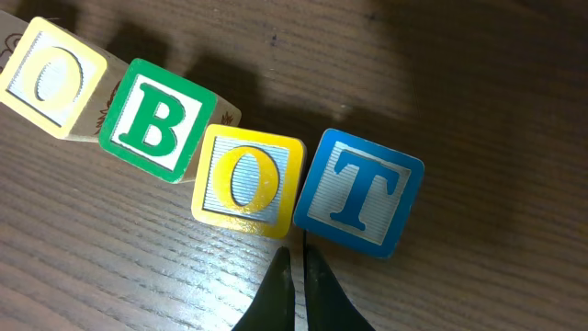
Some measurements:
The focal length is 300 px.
For my lab report, what is the width of the block seen at (362, 183) in cm? Answer in JSON.
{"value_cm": 3.0}
Next, the distance between the cube seen at (163, 110) and the block seen at (362, 183). Give it in cm. Answer in JSON.
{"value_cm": 6.3}
